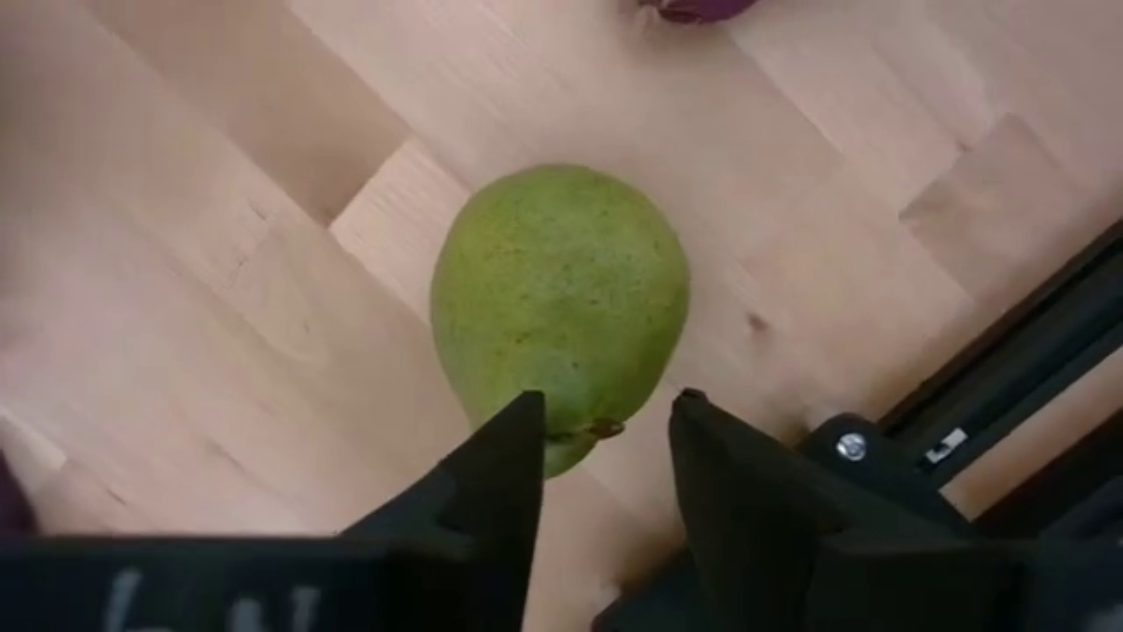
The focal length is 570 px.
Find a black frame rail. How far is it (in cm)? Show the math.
Position in the image: (983, 367)
Edge pixels: (999, 322), (1058, 393)
Apparent span = √((1058 − 999)² + (393 − 322)²) = 92 px
Actual span ≈ 2.8 cm
Depth = focal length × actual span ÷ apparent span = 570 × 2.8 ÷ 92 = 17.3 cm
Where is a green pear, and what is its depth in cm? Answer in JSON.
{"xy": [560, 308], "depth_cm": 11.8}
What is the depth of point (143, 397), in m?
0.22
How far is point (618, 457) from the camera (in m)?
0.21
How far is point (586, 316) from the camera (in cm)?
11.8
